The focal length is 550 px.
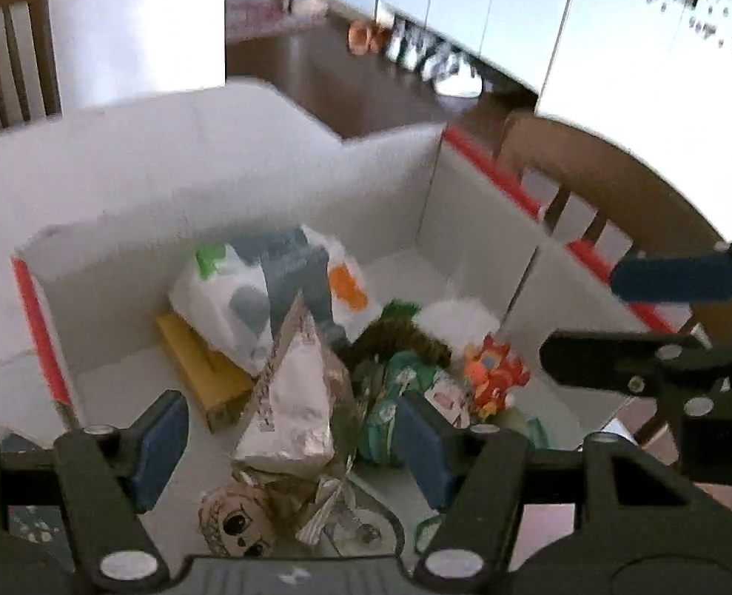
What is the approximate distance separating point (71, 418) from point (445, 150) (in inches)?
11.19

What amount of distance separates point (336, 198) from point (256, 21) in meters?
2.598

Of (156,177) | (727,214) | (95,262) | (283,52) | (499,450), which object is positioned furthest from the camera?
(283,52)

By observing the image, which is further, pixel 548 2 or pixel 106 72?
pixel 548 2

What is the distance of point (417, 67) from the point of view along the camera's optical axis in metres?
2.344

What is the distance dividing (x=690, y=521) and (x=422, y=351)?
254mm

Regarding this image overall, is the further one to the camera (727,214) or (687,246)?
(727,214)

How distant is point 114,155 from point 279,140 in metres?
0.159

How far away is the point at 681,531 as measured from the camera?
63mm

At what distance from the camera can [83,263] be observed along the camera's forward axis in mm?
256

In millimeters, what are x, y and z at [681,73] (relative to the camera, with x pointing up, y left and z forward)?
(701, -1054, 1486)

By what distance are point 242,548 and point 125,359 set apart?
14.8 cm

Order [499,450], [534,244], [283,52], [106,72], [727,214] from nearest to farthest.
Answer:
[499,450] < [534,244] < [106,72] < [727,214] < [283,52]

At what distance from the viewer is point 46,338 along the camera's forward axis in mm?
210

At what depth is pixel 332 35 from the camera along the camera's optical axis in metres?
2.554

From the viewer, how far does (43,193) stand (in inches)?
16.34

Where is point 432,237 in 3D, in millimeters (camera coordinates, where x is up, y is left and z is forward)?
(44, -50, 409)

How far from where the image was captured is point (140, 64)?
117.4 centimetres

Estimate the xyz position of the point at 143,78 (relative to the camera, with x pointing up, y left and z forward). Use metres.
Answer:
(0.541, 0.539, 1.205)

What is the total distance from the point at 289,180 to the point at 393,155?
0.253 ft

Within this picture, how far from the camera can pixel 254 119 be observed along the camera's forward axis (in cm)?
53.0

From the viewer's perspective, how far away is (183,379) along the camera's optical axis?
31.4cm

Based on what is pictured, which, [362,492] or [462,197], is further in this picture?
[462,197]
